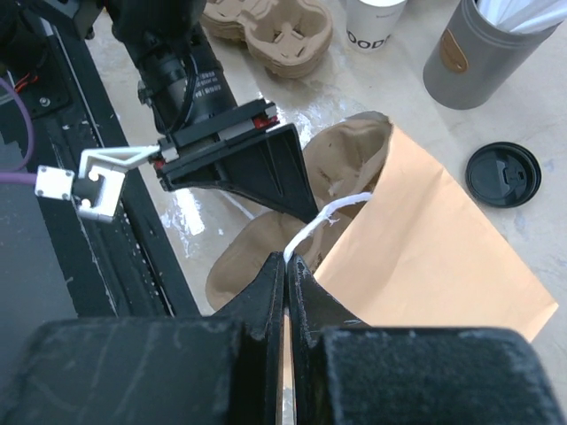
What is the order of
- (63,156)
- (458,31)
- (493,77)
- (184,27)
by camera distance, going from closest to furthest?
(184,27)
(458,31)
(493,77)
(63,156)

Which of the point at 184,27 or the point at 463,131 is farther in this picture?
the point at 463,131

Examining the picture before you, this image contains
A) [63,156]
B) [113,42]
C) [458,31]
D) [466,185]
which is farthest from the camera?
[113,42]

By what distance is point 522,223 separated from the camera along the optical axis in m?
0.467

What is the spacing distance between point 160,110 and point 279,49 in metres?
0.312

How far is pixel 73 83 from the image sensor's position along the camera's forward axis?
0.538 metres

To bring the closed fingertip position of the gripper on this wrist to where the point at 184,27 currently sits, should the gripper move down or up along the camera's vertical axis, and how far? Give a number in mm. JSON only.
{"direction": "up", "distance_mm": 129}

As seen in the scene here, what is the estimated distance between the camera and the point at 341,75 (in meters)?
0.519

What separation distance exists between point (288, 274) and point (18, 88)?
0.625 meters

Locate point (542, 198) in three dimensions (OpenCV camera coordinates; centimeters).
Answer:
(34.5, -2.6, 47.1)

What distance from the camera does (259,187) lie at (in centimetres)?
26.5

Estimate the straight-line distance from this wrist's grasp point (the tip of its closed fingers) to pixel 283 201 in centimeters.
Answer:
13.1

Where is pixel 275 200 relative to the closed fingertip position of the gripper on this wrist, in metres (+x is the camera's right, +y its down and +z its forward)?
(-0.010, -0.031, 0.124)

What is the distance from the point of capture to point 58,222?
493 millimetres

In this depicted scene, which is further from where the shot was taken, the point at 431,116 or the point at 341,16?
the point at 341,16

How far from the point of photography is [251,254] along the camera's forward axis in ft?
1.051

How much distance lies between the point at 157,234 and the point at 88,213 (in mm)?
264

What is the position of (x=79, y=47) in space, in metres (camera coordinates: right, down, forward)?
(-0.338, -0.273, 0.550)

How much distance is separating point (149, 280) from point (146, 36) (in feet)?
1.129

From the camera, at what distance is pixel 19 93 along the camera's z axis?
0.531 meters

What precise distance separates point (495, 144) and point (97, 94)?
1.937 feet

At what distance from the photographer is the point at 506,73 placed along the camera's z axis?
0.426 metres

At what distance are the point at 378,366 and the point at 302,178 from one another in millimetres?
254

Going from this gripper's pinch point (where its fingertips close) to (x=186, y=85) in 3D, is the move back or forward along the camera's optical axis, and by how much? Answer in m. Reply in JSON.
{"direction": "forward", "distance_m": 0.088}

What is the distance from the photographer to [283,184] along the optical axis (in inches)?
10.78

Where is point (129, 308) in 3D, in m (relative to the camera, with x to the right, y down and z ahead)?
(-0.217, 0.123, 0.468)

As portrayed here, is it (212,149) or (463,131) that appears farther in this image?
(463,131)
